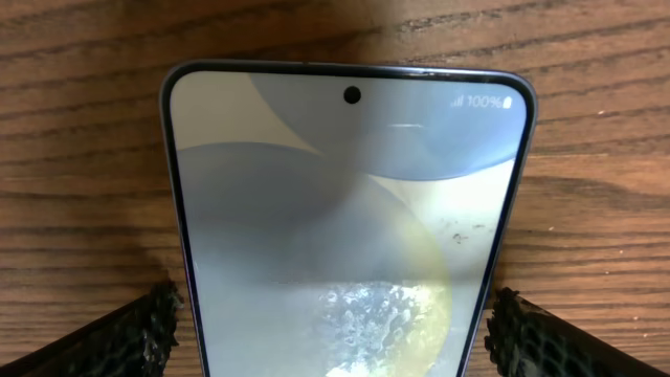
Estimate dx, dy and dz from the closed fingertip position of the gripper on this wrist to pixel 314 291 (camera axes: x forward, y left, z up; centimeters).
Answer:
(-0.3, 0.5, 0.6)

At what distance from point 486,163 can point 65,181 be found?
0.10 meters

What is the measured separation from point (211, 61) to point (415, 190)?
0.05 m

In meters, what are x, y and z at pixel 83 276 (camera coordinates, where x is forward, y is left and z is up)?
(0.091, 0.068, -0.024)

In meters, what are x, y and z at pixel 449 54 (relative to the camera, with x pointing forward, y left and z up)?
(0.072, -0.024, 0.029)

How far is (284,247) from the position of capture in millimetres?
86

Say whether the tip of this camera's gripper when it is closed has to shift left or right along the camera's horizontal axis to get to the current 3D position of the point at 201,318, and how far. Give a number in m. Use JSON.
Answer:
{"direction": "left", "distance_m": 0.037}

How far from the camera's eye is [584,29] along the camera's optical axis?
0.07 meters

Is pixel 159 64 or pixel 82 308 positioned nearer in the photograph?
pixel 159 64

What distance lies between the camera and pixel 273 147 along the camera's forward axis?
7.8 centimetres

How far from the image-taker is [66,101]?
0.239ft

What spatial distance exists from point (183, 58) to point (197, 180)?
0.088ft

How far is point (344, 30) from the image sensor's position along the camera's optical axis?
0.227ft

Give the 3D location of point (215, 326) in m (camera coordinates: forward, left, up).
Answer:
(0.096, 0.034, -0.039)

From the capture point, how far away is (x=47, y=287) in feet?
0.30

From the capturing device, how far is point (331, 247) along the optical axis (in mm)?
87

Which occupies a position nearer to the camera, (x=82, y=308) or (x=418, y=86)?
(x=418, y=86)

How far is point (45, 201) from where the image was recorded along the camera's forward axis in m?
0.08

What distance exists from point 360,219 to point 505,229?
3.8 centimetres

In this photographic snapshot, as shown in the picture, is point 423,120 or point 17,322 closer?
point 423,120

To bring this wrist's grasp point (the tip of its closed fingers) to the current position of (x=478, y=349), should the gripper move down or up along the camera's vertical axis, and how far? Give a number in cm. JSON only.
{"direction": "down", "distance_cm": 1.7}

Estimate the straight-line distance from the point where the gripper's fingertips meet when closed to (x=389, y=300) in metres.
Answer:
0.02

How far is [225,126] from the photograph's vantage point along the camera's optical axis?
0.247 feet

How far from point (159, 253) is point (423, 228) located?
0.07 meters

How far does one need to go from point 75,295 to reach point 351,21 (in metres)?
0.10
